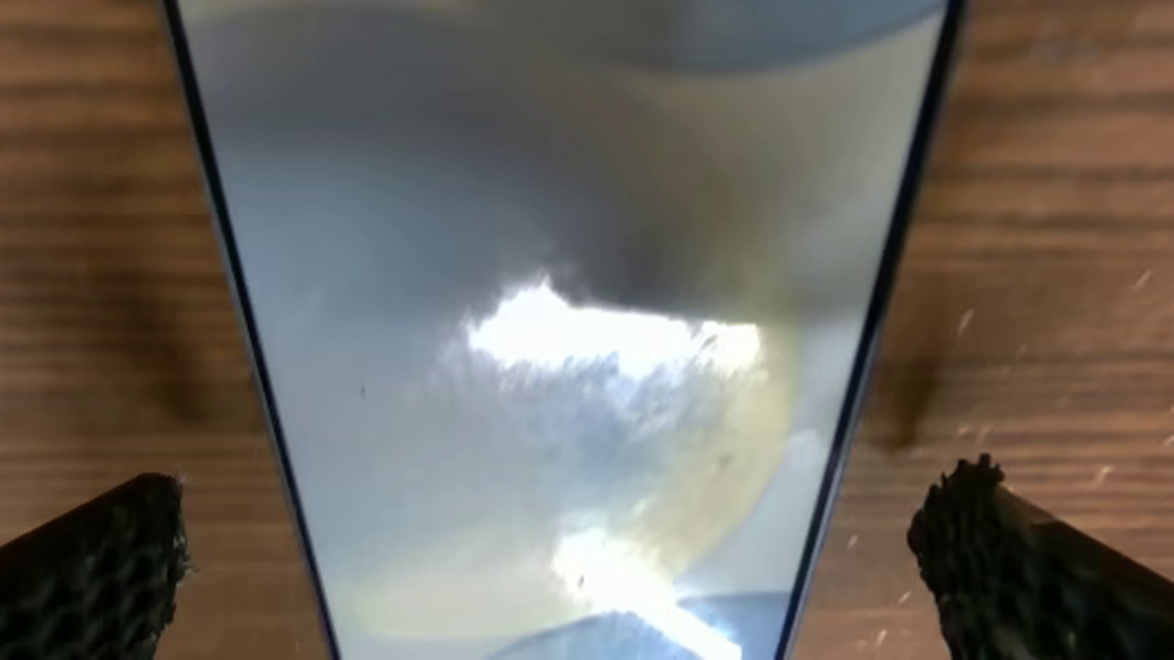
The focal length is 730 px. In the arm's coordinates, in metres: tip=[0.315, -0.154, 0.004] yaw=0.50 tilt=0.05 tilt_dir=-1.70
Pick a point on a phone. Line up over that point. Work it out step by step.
Phone: at (566, 72)
Going straight down, the gripper lands at: (527, 468)
Offset right in the picture ≈ 0.003 m
Offset up in the picture ≈ 0.056 m
Picture right, in the arm's axes = (cos(yaw), sin(yaw)) = (cos(0.50), sin(0.50)) = (0.878, 0.479)
Picture up, in the arm's axes = (-sin(yaw), cos(yaw)) = (-0.479, 0.878)
Move = offset right × picture right + offset up × picture up = 0.003 × (0.878, 0.479) + 0.056 × (-0.479, 0.878) = (-0.024, 0.051) m
Goal = tip + move = (0.315, -0.154) + (-0.024, 0.051) = (0.291, -0.103) m
Distance to move = √((-0.024)² + 0.051²) = 0.056 m
Already lined up (within 0.02 m)? 0.056 ≥ 0.02, so no
